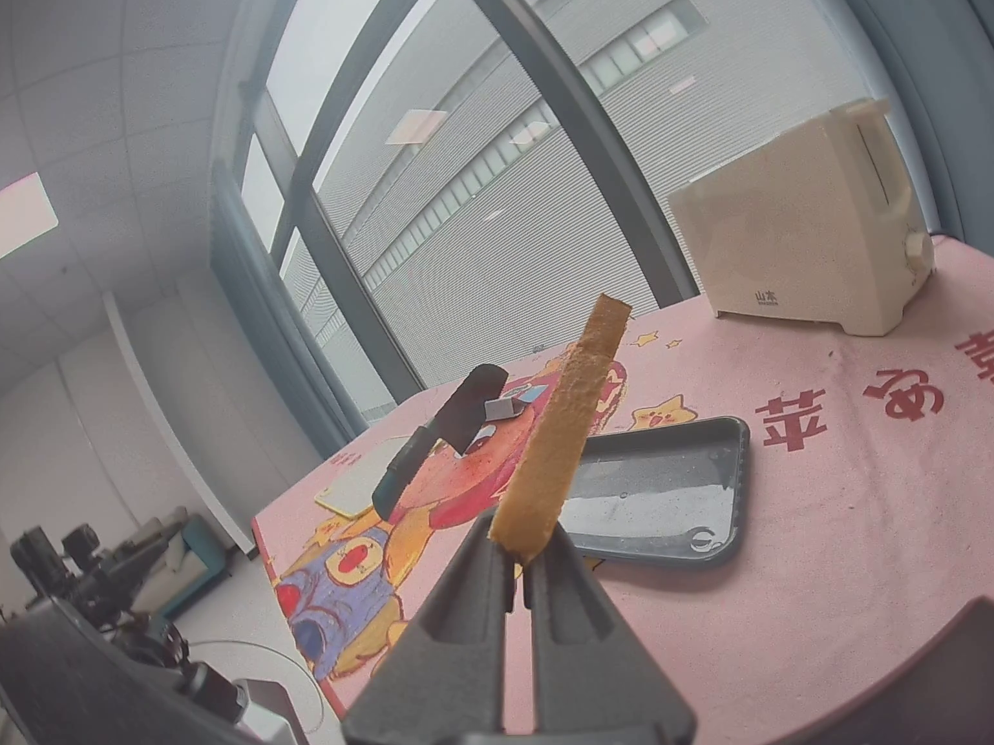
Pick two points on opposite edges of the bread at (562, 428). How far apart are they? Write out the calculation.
Real size: about 1.1 cm
Endpoints: (540, 418), (586, 439)
Size in pixels = sqrt((586 - 540)^2 + (439 - 418)^2) = 51 px
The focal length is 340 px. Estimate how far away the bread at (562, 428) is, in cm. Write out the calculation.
Depth = focal length * real size / size in pixels = 340 * 1.1 / 51 = 7.3 cm
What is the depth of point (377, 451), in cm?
62.0
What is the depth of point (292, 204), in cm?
159.3
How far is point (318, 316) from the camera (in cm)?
213.6
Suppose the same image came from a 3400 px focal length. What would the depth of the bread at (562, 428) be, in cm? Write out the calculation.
Depth = focal length * real size / size in pixels = 3400 * 1.1 / 51 = 73.3 cm
